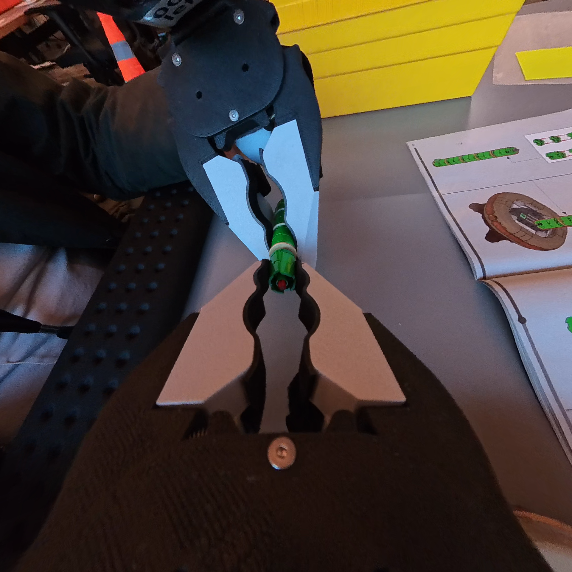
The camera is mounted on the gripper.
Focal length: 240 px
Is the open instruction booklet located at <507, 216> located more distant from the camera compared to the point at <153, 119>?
No

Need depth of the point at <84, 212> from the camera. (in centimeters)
29.8 centimeters

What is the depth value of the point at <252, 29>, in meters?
0.125 meters

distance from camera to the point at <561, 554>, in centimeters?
8.8 centimeters

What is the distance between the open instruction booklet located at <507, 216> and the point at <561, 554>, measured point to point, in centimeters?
22.8 centimeters

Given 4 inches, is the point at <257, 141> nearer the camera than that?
No

